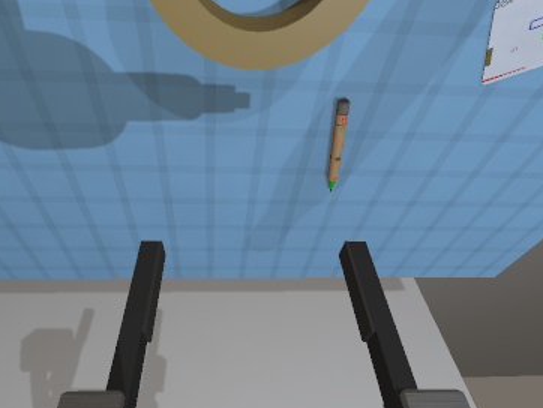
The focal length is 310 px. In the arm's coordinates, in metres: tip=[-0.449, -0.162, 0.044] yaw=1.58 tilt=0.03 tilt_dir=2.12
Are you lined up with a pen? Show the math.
Pen: at (338, 140)
Where the gripper would land: (240, 105)
Gap right in the image ≈ 0.071 m
Gap up in the image ≈ -0.024 m
Image right, in the arm's axes = (cos(yaw), sin(yaw)) = (cos(1.58), sin(1.58)) = (-0.009, 1.000)
Image up, in the arm's axes = (-sin(yaw), cos(yaw)) = (-1.000, -0.009)
Move = gap right × image right + gap up × image up = 0.071 × (-0.009, 1.000) + (-0.024) × (-1.000, -0.009) = (0.023, 0.071) m
New position = tip + move = (-0.449, -0.162) + (0.023, 0.071) = (-0.426, -0.091) m
Length of the move = √(0.023² + 0.071²) = 0.075 m
Lined up (within 0.02 m)? 0.075 ≥ 0.02, so no
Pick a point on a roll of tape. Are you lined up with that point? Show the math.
Roll of tape: at (281, 29)
Where the gripper would land: (240, 105)
Gap right in the image ≈ 0.018 m
Gap up in the image ≈ 0.057 m
Image right, in the arm's axes = (cos(yaw), sin(yaw)) = (cos(1.58), sin(1.58)) = (-0.009, 1.000)
Image up, in the arm's axes = (-sin(yaw), cos(yaw)) = (-1.000, -0.009)
Move = gap right × image right + gap up × image up = 0.018 × (-0.009, 1.000) + 0.057 × (-1.000, -0.009) = (-0.057, 0.017) m
New position = tip + move = (-0.449, -0.162) + (-0.057, 0.017) = (-0.506, -0.145) m
Length of the move = √((-0.057)² + 0.017²) = 0.059 m
Lined up (within 0.02 m)? 0.059 ≥ 0.02, so no
